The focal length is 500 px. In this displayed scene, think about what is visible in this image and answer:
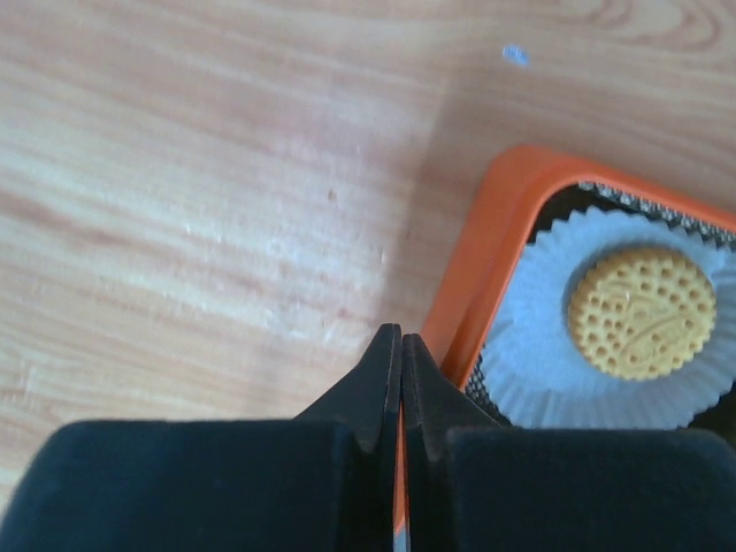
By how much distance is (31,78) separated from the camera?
17.4 cm

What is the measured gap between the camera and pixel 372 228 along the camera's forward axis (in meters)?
0.179

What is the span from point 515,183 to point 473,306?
39 mm

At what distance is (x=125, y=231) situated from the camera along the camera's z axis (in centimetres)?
18.8

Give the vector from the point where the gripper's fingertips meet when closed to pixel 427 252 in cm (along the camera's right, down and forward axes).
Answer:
(1.1, -2.9, 3.1)

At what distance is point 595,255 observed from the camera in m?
0.160

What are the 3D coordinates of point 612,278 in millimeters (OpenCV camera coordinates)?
(80, 1, 157)

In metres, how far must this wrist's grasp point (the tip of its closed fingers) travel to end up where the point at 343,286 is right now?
0.046

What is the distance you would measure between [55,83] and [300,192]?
0.290ft

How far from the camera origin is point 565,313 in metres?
0.167

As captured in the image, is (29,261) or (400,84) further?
(29,261)

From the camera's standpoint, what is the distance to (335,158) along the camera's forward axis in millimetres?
172

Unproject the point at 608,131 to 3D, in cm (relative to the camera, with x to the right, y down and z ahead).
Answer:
(8.1, -4.8, 16.0)

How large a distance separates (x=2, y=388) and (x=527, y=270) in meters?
0.217

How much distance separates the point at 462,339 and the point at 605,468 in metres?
0.106

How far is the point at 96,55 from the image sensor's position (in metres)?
0.169

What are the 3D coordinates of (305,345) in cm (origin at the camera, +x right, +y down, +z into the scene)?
(-2.4, 2.7, 19.6)

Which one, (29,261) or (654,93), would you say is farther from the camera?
(29,261)

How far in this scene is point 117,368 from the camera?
0.208 meters

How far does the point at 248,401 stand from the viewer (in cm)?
20.7

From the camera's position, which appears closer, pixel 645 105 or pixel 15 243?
pixel 645 105

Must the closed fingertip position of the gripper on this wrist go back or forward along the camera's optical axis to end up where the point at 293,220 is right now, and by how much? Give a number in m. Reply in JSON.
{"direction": "forward", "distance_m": 0.032}

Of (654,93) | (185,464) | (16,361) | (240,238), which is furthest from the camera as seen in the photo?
(16,361)

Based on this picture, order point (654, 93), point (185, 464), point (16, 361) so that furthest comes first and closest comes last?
point (16, 361)
point (654, 93)
point (185, 464)

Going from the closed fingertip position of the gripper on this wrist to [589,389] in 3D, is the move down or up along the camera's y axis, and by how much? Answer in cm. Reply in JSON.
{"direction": "down", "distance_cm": 2.1}

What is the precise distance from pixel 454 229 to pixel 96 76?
131mm

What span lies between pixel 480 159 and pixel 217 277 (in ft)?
0.345
